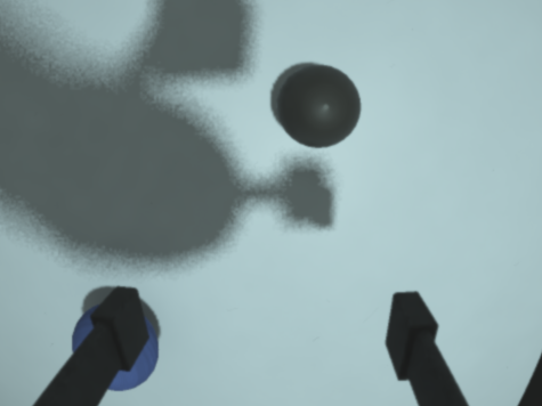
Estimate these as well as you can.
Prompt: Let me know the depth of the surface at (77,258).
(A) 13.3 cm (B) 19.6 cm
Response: B

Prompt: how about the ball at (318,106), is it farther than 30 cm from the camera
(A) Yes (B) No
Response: B

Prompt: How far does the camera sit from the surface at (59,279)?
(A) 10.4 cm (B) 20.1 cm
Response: B

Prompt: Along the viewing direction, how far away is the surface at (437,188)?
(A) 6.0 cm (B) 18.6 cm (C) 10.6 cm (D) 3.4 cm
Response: B

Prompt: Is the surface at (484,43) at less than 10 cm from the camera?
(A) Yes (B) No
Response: B

